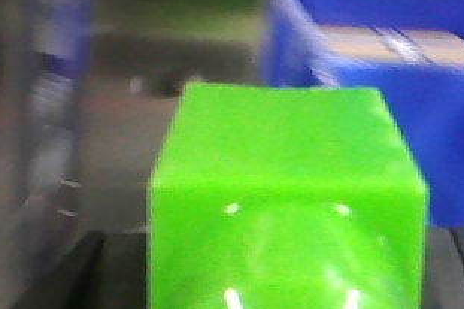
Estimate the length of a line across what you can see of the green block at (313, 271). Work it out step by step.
True size ≈ 3.3 cm
Edges: (148, 271), (422, 271)
Size in the image = 422 - 148 = 274 px
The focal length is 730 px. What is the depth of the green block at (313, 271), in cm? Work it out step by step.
Depth = focal length * true size / size in the image = 730 * 3.3 / 274 = 8.8 cm
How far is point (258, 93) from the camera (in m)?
0.116
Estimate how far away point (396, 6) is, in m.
1.023
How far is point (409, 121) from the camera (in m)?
0.604
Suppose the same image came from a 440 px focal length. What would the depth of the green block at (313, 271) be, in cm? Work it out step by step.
Depth = focal length * true size / size in the image = 440 * 3.3 / 274 = 5.3 cm
